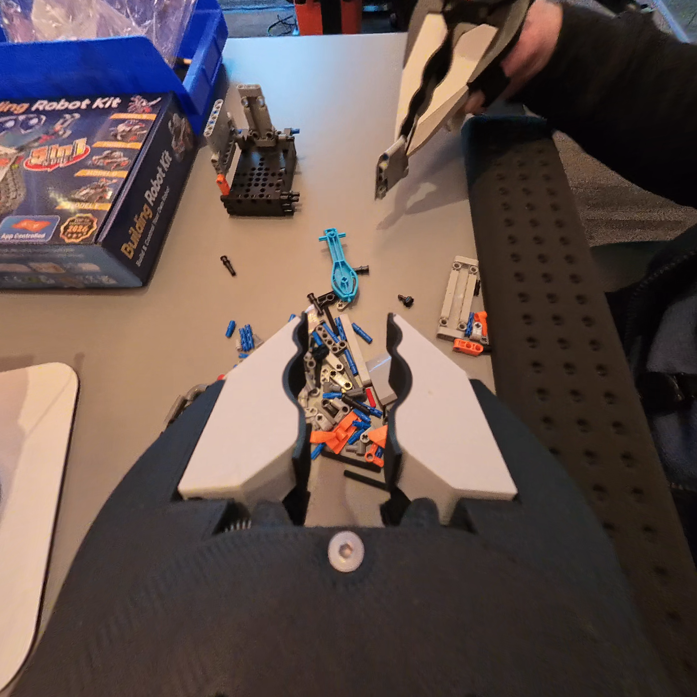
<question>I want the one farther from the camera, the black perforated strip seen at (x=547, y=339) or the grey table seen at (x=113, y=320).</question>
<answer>grey table</answer>
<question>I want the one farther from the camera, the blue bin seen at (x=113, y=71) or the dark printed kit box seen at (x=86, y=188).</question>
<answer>blue bin</answer>
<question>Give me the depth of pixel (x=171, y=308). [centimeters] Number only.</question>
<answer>28.8</answer>
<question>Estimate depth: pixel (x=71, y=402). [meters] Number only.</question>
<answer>0.251</answer>
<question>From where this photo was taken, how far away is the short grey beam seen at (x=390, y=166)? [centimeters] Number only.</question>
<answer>26.5</answer>
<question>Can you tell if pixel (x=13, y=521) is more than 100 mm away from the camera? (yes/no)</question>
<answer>Yes</answer>
